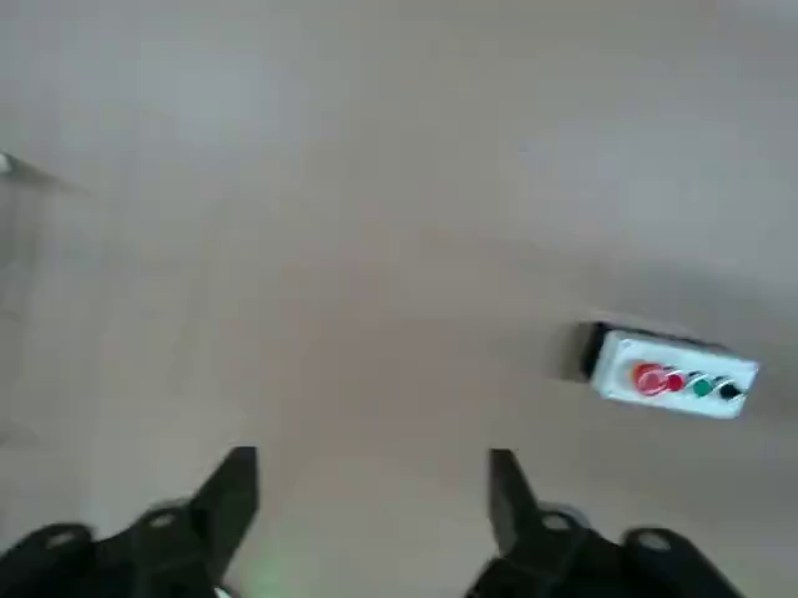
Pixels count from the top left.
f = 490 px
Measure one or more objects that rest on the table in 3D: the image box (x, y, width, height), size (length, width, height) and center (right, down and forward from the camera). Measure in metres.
- white push button box: [582, 324, 177, 95], [0.180, 0.076, 0.081], [0.310, 0.080, 0.559] m

